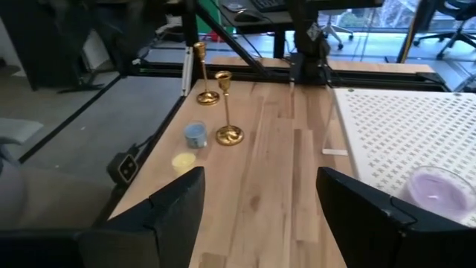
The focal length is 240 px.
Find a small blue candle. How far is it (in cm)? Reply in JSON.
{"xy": [196, 134], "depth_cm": 53.8}
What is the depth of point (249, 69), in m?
0.814
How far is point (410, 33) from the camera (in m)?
2.220
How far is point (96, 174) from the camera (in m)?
1.638
